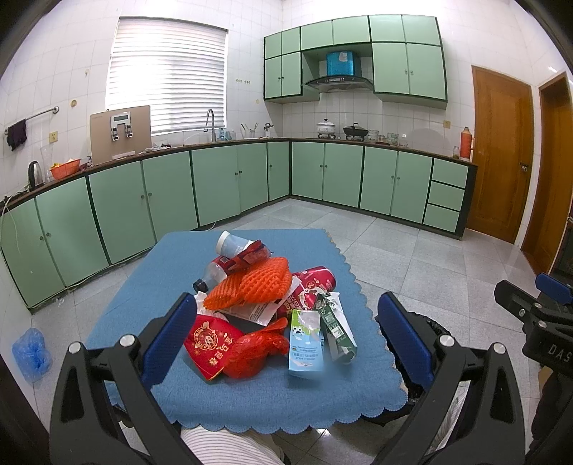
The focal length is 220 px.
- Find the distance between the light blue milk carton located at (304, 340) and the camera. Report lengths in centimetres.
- I'd estimate 30.1 centimetres.
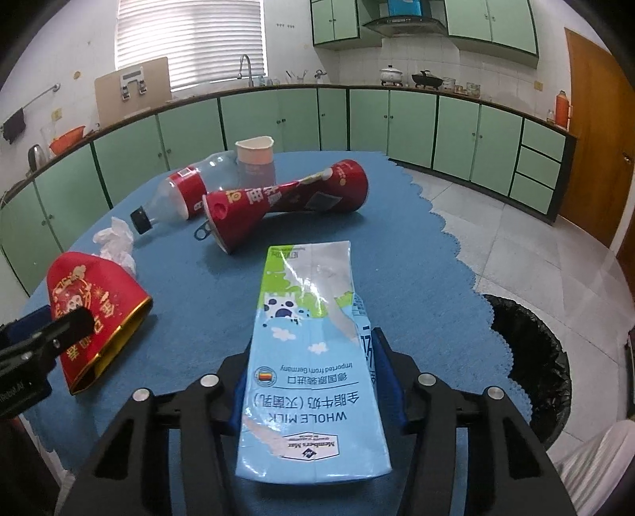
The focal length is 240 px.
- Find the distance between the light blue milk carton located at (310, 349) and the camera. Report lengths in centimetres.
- I'd estimate 9.2 centimetres.
